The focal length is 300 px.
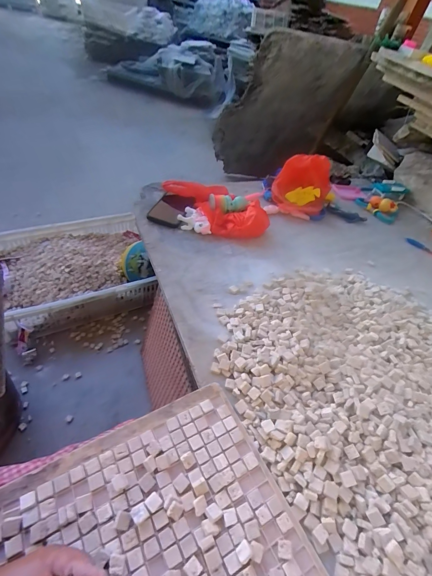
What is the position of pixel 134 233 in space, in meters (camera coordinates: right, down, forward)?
(-0.369, -0.249, 1.342)

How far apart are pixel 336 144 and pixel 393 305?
1.05m

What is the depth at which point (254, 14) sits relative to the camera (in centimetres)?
199.9

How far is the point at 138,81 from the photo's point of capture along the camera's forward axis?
2062mm

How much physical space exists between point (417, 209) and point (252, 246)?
0.73 m

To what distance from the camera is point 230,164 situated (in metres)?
1.78

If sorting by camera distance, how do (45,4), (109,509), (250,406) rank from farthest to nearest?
(45,4) > (250,406) > (109,509)

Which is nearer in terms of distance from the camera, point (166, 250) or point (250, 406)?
point (250, 406)

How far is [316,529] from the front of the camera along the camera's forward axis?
339mm

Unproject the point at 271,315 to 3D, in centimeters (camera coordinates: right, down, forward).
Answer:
(10.6, 5.2, 56.3)

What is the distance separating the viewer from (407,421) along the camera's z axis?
416mm

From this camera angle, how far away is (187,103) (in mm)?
2140

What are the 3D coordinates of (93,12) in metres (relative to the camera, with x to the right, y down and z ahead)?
(-0.581, -1.307, 1.406)

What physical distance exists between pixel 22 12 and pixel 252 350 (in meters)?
2.16

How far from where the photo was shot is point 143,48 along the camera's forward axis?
1.91m

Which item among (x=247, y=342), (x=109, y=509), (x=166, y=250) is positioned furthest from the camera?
(x=166, y=250)

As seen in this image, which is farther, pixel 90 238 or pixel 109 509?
pixel 90 238

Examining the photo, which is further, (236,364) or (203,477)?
(236,364)

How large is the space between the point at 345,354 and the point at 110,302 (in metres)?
0.82

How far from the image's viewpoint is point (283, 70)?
1114 mm

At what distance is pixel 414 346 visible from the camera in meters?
0.53

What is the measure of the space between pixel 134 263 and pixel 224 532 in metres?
0.87

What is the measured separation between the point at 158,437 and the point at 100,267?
0.81m
